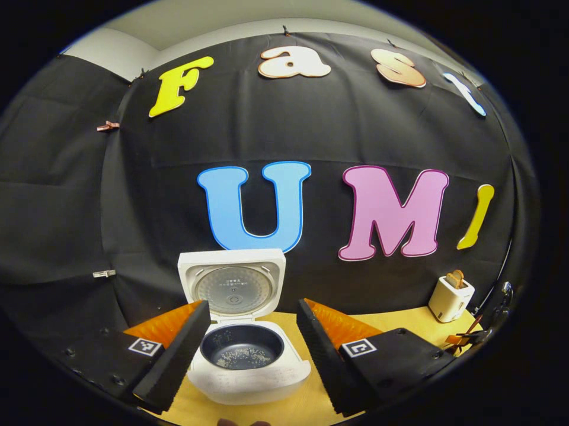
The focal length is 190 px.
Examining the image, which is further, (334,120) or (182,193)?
(182,193)

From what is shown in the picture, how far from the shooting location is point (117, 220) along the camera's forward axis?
1.794ft

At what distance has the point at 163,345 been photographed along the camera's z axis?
5.7cm

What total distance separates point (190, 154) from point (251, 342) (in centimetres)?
67.1

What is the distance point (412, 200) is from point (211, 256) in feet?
1.748

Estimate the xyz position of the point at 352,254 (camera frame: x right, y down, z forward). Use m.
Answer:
(0.202, 0.132, 0.514)

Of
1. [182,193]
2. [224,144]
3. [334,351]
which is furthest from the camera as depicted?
[182,193]

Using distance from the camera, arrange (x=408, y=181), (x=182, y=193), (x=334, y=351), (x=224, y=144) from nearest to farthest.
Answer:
1. (x=334, y=351)
2. (x=408, y=181)
3. (x=224, y=144)
4. (x=182, y=193)

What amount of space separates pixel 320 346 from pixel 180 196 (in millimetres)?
599

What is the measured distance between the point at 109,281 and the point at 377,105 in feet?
3.889

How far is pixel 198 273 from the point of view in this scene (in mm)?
349

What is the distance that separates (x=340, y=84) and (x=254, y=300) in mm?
720

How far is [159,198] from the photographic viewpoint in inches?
21.74

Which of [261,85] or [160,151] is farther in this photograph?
[160,151]

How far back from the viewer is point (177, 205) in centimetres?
54.9

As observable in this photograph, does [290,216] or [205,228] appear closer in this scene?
[290,216]

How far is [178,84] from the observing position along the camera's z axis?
47.4cm

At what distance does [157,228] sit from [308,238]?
0.536 metres

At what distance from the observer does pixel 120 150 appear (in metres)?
0.532

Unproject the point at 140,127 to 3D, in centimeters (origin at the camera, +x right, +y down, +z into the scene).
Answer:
(-54.7, -39.7, 51.2)

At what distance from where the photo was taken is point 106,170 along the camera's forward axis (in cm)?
51.3

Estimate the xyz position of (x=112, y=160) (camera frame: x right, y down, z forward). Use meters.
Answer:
(-0.711, -0.267, 0.524)

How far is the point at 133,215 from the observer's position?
1.891 feet
